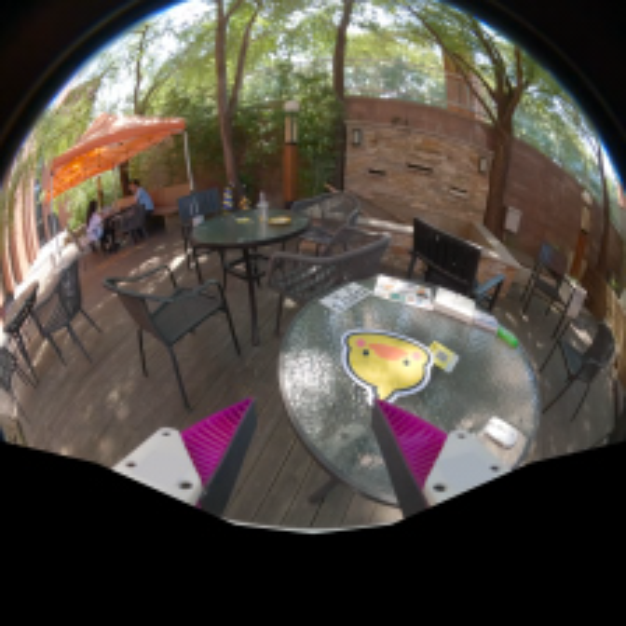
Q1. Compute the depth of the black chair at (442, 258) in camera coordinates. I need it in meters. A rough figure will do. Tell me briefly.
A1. The black chair at (442, 258) is at a depth of 1.20 meters.

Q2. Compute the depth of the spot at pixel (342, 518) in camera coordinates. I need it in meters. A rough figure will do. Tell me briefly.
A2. The spot at pixel (342, 518) is at a depth of 0.76 meters.

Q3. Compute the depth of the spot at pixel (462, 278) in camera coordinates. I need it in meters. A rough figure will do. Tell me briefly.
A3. The spot at pixel (462, 278) is at a depth of 1.13 meters.

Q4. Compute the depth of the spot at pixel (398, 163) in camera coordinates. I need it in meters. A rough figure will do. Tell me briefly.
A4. The spot at pixel (398, 163) is at a depth of 3.40 meters.

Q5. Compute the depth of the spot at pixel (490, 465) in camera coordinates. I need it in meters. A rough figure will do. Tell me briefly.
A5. The spot at pixel (490, 465) is at a depth of 0.06 meters.

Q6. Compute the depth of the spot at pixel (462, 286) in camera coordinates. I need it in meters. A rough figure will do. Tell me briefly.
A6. The spot at pixel (462, 286) is at a depth of 1.17 meters.

